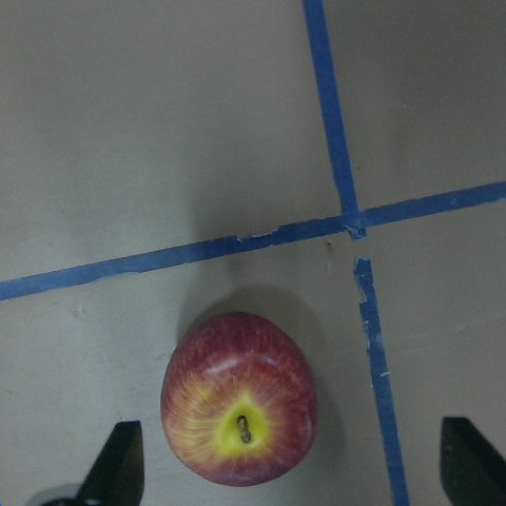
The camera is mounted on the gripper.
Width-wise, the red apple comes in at 2.7 inches.
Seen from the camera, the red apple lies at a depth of 8.4 inches.
